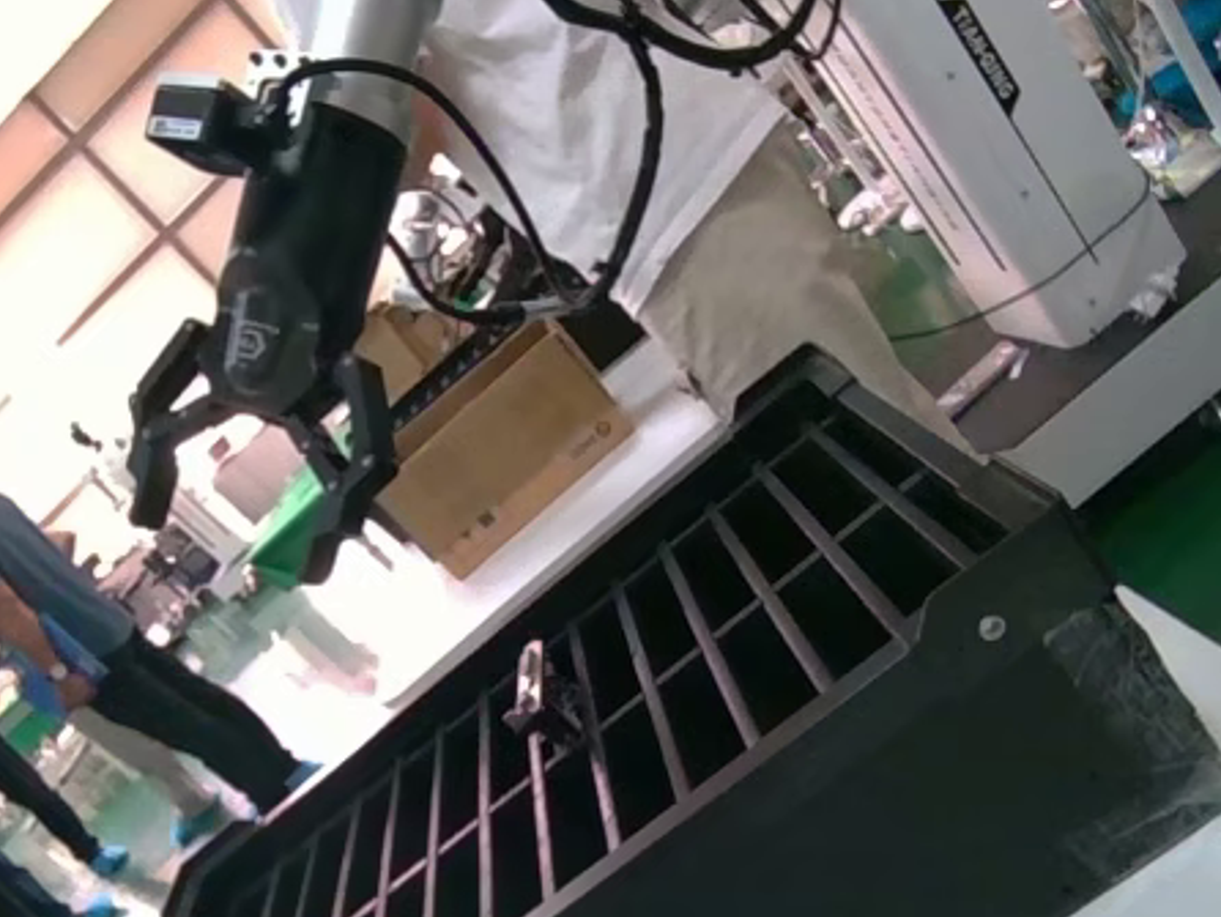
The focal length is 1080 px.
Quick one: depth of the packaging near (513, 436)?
135.7 centimetres
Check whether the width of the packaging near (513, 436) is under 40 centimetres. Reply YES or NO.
YES
